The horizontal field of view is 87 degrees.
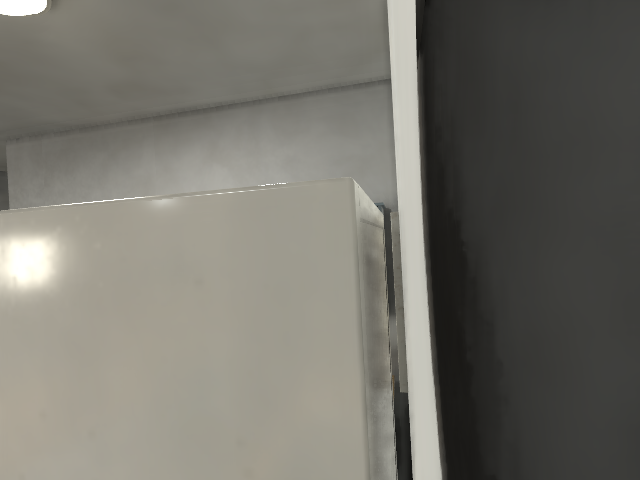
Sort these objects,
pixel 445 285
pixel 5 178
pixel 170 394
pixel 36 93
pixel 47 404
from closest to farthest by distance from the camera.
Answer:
pixel 170 394 → pixel 47 404 → pixel 445 285 → pixel 36 93 → pixel 5 178

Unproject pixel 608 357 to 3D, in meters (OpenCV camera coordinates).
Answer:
(0.237, 0.096, 0.275)

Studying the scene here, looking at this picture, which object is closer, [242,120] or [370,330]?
[370,330]

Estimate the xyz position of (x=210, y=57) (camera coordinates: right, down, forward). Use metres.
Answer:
(-0.591, -0.985, 1.810)

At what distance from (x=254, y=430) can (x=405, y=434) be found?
2224 mm

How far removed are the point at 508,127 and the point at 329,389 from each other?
1.429 ft

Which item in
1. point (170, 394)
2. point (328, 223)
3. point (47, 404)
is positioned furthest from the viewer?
point (47, 404)

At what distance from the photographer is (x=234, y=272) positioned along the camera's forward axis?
0.342 metres

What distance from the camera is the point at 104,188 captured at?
2.697 metres

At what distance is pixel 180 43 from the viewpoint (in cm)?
167.0

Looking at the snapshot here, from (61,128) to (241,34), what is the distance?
2044mm

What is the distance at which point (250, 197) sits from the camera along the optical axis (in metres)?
0.337

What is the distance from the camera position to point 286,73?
202.9 cm

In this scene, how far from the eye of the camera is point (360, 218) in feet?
1.163

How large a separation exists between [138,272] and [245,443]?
0.213m

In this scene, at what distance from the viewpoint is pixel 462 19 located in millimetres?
746

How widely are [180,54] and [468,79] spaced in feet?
5.293

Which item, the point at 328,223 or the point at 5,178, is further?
the point at 5,178

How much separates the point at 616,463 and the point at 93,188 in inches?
128.68

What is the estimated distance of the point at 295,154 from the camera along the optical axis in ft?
7.624

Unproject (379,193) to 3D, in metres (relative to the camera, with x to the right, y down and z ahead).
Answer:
(0.390, -0.305, 2.197)

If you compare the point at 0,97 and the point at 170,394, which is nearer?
the point at 170,394

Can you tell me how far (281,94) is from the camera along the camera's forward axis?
231.6cm
